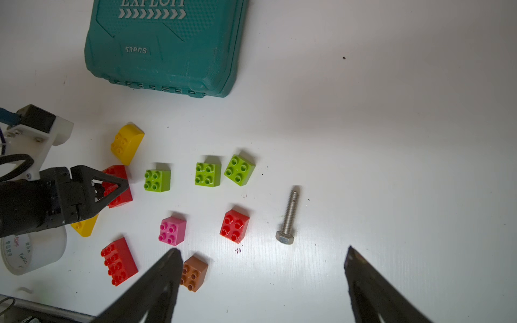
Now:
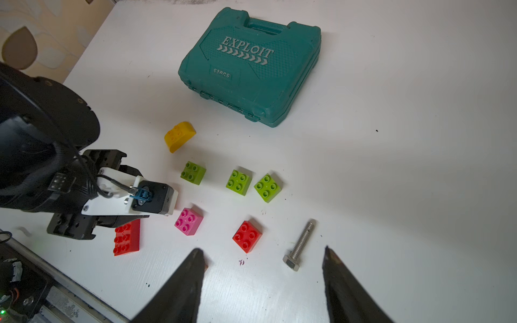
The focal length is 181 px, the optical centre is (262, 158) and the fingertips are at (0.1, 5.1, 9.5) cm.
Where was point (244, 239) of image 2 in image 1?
[232, 231]
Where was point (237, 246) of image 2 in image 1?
[228, 240]
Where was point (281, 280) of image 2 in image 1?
[280, 254]
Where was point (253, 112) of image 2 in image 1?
[191, 88]
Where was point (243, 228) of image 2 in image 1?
[226, 221]
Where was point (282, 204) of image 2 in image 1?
[261, 181]
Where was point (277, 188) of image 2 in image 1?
[248, 167]
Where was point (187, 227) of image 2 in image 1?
[172, 238]
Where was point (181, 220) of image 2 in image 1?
[164, 234]
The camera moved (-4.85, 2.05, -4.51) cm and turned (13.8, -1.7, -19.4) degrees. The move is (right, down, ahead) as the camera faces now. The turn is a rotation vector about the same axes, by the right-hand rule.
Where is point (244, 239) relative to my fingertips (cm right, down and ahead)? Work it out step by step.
Match in image 1: (232, 231)
Lens distortion: small
Without the rotation = (232, 231) rotated by (-13.8, 1.7, 19.4) degrees = (201, 271)
Disparity in x = 201 - 244 = -43 px
Pixels from centre = 201 - 262 = -61 px
Depth = (focal length * move right - pixels from centre * move ahead) / disparity = (181 * (-4.85) - (-61) * (-4.51)) / (-43) = (-877.85 - 275.11) / (-43) = -1152.96 / (-43) = 26.8 cm
Right of the camera ~ -2.6 cm
Down from the camera ~ 11.1 cm
From the fingertips = (right, down, depth) - fingertips = (-2.6, 11.1, 26.8) - (0.1, 5.1, 9.5) = (-2.7, 6.0, 17.3) cm
Between the fingers? no
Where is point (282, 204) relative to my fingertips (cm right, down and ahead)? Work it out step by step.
Match in image 1: (261, 181)
Lens distortion: small
Without the rotation = (261, 181) rotated by (-13.8, 1.7, 19.4) degrees = (251, 226)
Disparity in x = 251 - 282 = -31 px
Pixels from centre = 251 - 262 = -11 px
Depth = (focal length * move right - pixels from centre * move ahead) / disparity = (181 * (-4.85) - (-11) * (-4.51)) / (-31) = (-877.85 - 49.61) / (-31) = -927.46 / (-31) = 29.9 cm
Right of the camera ~ 3.4 cm
Down from the camera ~ 7.1 cm
From the fingertips = (right, down, depth) - fingertips = (3.4, 7.1, 29.9) - (0.1, 5.1, 9.5) = (3.3, 2.0, 20.4) cm
Between the fingers? no
